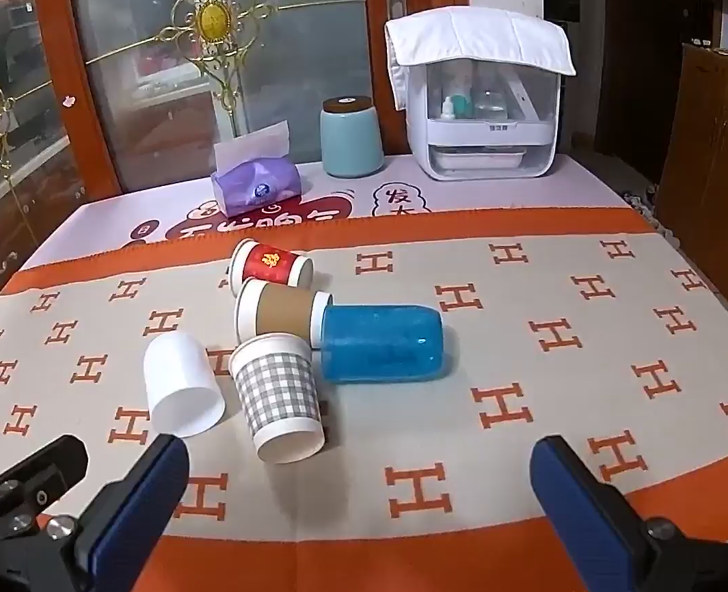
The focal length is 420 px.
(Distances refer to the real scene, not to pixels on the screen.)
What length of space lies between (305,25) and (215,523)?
0.804 meters

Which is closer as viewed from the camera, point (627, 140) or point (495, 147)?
point (495, 147)

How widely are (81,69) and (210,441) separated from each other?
0.818 m

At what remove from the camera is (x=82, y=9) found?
56.4 cm

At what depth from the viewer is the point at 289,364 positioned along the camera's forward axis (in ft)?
1.029

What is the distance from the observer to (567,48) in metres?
0.537

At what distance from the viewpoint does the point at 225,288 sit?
0.500 meters

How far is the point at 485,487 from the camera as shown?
0.921 ft

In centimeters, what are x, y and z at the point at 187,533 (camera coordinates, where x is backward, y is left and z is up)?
(-26.1, 13.5, -17.9)

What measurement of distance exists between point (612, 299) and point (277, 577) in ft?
1.459

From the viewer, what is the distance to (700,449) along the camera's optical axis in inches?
10.47

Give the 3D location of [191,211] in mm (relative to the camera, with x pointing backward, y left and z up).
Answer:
(-690, 305, 153)

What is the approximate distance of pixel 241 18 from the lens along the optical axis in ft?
2.129

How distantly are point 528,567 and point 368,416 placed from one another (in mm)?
179

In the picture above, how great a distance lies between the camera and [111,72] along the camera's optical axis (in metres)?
0.669

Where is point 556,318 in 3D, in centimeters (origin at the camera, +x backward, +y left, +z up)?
(-41.5, -20.6, -2.3)

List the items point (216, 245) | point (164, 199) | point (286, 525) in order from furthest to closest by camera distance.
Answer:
point (164, 199), point (216, 245), point (286, 525)

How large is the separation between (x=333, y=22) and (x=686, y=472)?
2.822 ft

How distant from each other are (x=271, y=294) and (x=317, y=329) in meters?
0.054

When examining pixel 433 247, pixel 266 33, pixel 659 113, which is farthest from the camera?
pixel 659 113

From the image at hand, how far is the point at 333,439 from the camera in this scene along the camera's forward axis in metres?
0.326

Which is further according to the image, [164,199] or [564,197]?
[164,199]

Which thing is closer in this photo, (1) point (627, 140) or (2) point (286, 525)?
(2) point (286, 525)
